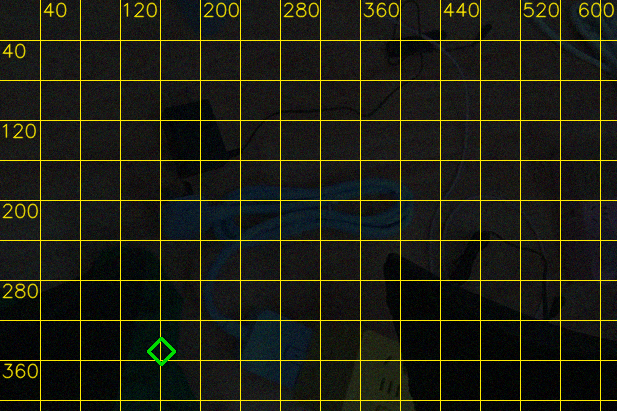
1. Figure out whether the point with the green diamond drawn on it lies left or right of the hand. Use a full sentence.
To bring the tool in line with the point with the green diamond drawn on it, nudge it left.
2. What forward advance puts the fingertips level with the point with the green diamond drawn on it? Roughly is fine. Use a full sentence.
The fingertips would come level with the point with the green diamond drawn on it after a forward move of 9 mm.
